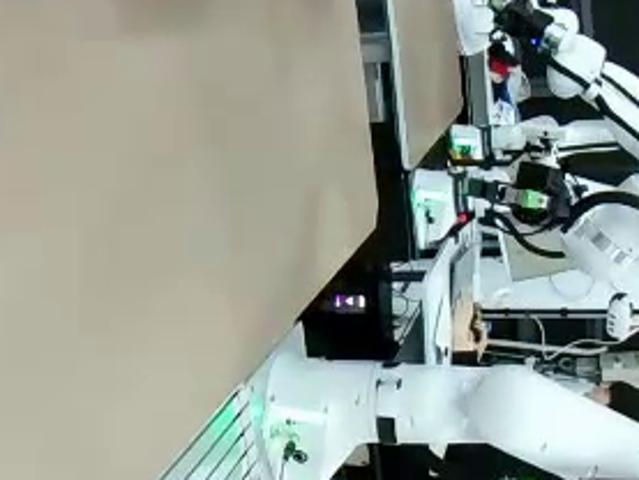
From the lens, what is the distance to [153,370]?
588mm

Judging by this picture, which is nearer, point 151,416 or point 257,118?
point 151,416

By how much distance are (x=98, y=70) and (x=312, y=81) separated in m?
0.471

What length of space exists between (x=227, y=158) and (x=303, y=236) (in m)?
0.211

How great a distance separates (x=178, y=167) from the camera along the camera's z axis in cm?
63.8

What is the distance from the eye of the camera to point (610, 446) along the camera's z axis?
98.6 cm

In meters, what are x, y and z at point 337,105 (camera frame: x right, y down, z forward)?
(0.025, -0.174, 1.071)

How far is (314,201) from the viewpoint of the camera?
96.0cm

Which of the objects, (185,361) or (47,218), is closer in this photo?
(47,218)

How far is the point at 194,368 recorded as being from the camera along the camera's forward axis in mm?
648

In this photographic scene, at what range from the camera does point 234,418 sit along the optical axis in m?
1.055

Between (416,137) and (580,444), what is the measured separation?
4.371 ft

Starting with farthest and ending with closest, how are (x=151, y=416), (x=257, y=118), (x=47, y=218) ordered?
(x=257, y=118)
(x=151, y=416)
(x=47, y=218)

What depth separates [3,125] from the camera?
0.434 metres

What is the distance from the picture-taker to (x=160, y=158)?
611 millimetres

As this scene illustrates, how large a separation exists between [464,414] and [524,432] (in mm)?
86

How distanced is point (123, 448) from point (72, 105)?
231mm

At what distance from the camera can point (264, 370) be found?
3.676 feet

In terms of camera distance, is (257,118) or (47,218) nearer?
(47,218)

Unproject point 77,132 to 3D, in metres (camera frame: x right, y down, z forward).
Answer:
(-0.150, -0.068, 0.503)

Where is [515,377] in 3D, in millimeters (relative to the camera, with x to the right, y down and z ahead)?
(252, 173, 1041)

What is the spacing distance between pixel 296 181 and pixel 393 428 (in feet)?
1.302

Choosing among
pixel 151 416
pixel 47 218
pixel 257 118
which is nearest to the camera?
pixel 47 218
